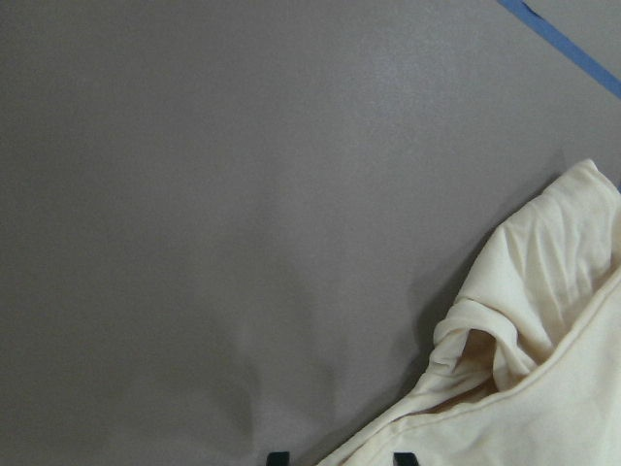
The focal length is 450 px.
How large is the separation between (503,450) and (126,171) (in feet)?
0.613

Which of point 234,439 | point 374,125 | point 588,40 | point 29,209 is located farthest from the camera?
point 588,40

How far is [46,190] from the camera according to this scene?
148 mm

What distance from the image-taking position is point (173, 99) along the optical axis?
0.538ft

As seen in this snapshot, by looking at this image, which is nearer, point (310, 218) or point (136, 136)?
point (136, 136)

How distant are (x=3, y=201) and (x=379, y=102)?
0.479 ft

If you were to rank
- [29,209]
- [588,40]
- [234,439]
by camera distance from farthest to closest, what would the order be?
[588,40], [234,439], [29,209]

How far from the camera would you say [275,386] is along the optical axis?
17.3 centimetres

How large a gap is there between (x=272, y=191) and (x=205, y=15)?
7.1 centimetres

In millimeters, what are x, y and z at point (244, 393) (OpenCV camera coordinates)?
(-25, 59, 169)

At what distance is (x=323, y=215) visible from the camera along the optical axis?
0.184 meters

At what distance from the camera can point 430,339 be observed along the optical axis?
0.202 meters

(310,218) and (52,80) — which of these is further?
(310,218)

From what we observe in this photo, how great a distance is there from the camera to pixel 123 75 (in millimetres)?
158

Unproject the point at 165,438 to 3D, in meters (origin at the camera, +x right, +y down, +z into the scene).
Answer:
(-0.051, 0.071, 0.158)

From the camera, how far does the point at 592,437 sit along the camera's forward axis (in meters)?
0.197

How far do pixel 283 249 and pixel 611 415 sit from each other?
0.168m

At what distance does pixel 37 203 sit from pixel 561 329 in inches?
8.57

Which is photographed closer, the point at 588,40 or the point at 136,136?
the point at 136,136

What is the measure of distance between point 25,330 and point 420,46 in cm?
19.3

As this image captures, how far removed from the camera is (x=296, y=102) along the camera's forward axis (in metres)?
0.182

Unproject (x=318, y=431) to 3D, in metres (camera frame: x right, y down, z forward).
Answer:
(0.003, 0.078, 0.179)

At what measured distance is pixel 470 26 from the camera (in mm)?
216
